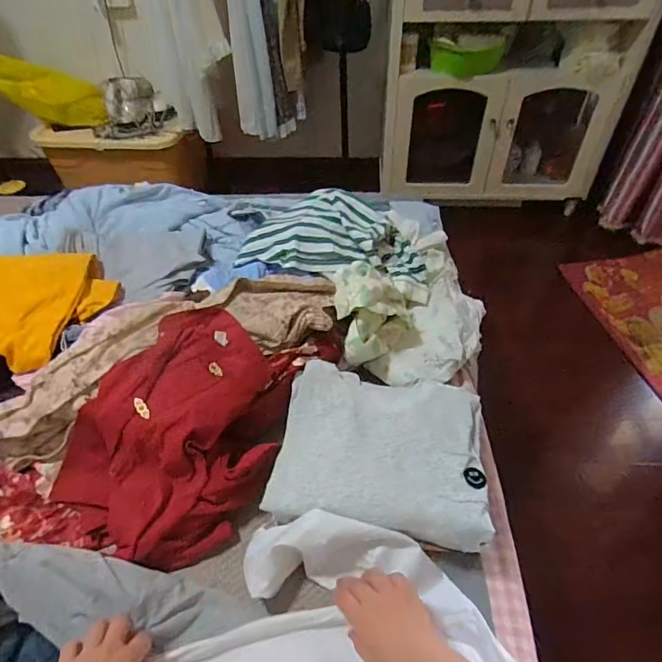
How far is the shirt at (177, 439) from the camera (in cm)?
65.2
